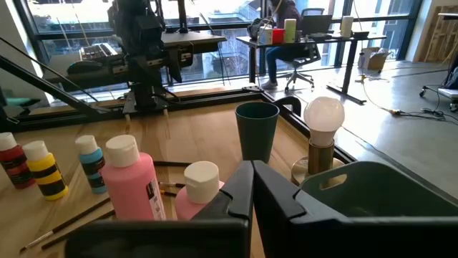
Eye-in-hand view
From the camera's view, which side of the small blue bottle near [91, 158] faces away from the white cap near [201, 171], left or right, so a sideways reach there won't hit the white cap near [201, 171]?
left

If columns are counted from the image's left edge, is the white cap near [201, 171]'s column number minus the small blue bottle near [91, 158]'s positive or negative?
positive

